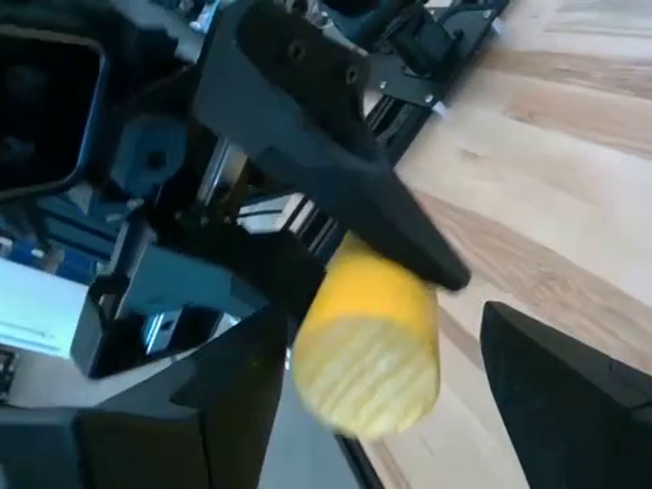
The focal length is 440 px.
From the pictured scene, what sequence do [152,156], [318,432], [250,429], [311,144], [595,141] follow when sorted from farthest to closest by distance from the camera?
[318,432] → [595,141] → [152,156] → [311,144] → [250,429]

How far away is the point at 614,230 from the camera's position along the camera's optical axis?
29.7 cm

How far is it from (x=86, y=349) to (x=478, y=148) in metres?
0.39

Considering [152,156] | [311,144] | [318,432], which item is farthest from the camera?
[318,432]

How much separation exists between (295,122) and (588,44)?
396 millimetres

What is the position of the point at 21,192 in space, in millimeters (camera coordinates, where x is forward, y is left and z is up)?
(115, 78, 13)

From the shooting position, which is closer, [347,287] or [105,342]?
[347,287]

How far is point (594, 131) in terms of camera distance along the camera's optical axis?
1.119 feet

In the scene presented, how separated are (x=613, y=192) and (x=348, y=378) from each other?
30.5cm

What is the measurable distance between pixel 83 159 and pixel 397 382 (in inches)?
4.04

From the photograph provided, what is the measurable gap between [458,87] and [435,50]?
4.9 cm

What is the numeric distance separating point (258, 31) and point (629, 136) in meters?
0.32

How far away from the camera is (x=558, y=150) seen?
36.0 cm

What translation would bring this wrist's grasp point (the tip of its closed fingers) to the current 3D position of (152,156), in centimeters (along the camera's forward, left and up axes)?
(2.3, 6.6, 4.5)

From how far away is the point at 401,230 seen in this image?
101 mm

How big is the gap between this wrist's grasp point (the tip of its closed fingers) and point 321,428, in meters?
0.38

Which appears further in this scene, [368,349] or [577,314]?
[577,314]

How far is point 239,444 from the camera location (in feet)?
0.23

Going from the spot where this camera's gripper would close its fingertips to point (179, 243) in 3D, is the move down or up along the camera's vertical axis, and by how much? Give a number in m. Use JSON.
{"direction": "up", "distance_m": 0.019}

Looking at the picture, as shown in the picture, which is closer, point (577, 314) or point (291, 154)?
point (291, 154)

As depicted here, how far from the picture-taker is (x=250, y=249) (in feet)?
0.48

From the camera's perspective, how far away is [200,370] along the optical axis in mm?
69

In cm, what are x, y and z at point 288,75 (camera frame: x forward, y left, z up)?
(11.6, 1.0, 4.4)

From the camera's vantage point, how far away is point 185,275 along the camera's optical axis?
13.0cm

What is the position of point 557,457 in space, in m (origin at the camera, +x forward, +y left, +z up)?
(0.072, -0.039, -0.036)

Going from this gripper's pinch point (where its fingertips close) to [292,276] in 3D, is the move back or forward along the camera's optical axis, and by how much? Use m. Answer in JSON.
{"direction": "forward", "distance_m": 0.036}

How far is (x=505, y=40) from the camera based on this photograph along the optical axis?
46.9cm
